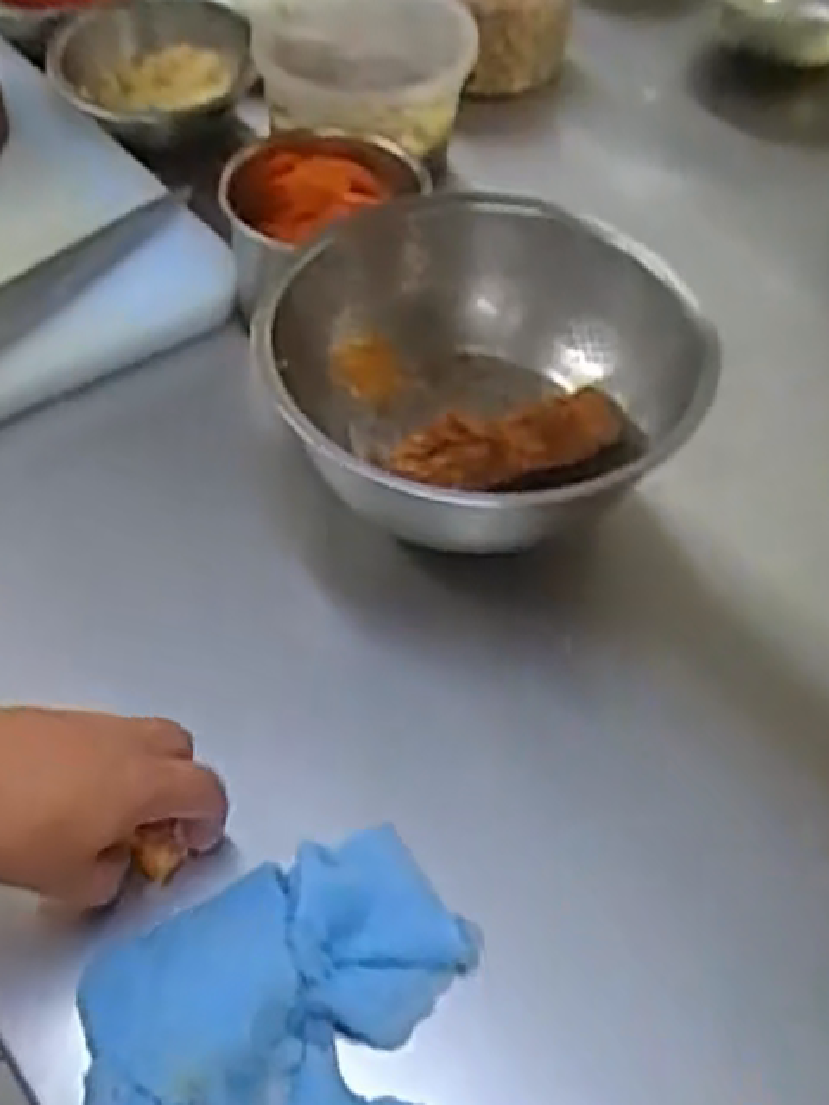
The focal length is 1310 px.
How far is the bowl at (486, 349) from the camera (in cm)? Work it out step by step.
Edges: (254, 373), (721, 373)
True size ≈ 25.9 cm
Apparent size = 721 − 254 = 467 px
Depth = focal length × true size / apparent size = 1310 × 25.9 / 467 = 72.7 cm
